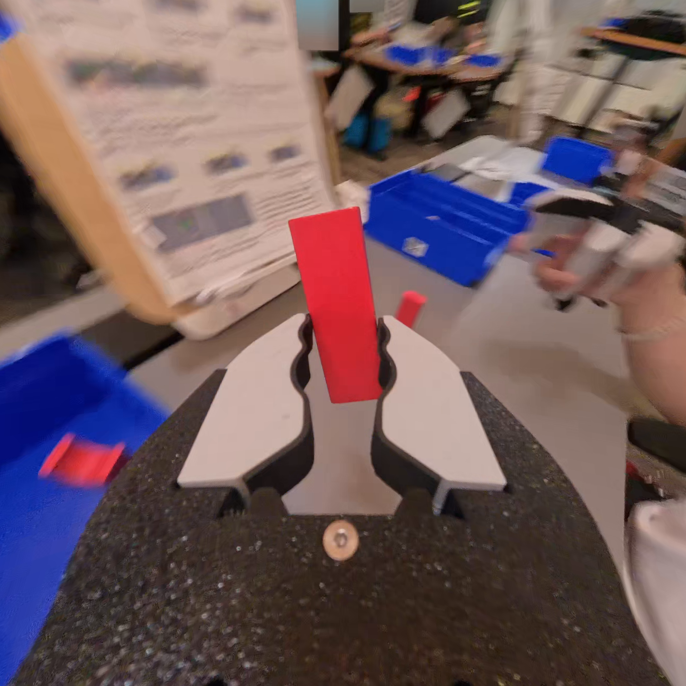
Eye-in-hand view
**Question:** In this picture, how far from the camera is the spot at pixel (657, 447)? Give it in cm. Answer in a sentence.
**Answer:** The estimated depth of the spot at pixel (657, 447) from the camera is 45.0cm.

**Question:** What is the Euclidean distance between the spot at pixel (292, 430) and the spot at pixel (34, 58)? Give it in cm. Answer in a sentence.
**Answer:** Taking depth into account, the spot at pixel (292, 430) and the spot at pixel (34, 58) are 35.3cm apart.

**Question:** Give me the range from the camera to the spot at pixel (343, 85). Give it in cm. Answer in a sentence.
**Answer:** Looking through the camera, the spot at pixel (343, 85) is about 283.9cm away.

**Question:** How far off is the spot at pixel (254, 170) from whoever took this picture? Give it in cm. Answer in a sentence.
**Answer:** The camera is separated from the spot at pixel (254, 170) by 35.7cm.

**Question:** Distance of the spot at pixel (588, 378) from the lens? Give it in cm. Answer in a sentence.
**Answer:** From the lens, the spot at pixel (588, 378) is about 47.4cm away.

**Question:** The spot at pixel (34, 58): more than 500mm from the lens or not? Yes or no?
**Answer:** no

